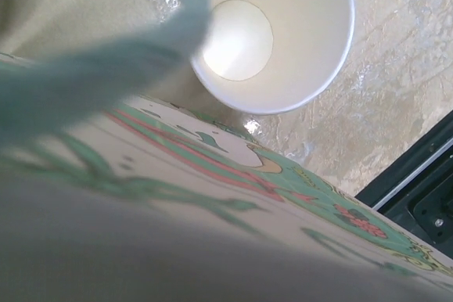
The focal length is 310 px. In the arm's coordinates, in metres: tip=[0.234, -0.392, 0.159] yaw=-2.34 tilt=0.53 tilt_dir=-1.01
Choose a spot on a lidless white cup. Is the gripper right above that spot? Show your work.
Lidless white cup: pixel (275, 49)
Spot straight below the gripper: (205, 160)
Error right in the picture ≈ 0.057 m
Error up in the picture ≈ 0.096 m
Picture right, in the arm's axes = (cos(yaw), sin(yaw)) = (cos(-2.34), sin(-2.34)) = (-0.696, -0.718)
Picture up, in the arm's axes = (-sin(yaw), cos(yaw)) = (0.718, -0.696)
Move = error right · picture right + error up · picture up = 0.057 · (-0.696, -0.718) + 0.096 · (0.718, -0.696) = (0.029, -0.108) m
Goal = tip + move = (0.234, -0.392) + (0.029, -0.108) = (0.263, -0.500) m
Distance to move = √(0.029² + (-0.108)²) = 0.112 m
Lined up (within 0.02 m)? 0.112 ≥ 0.02, so no
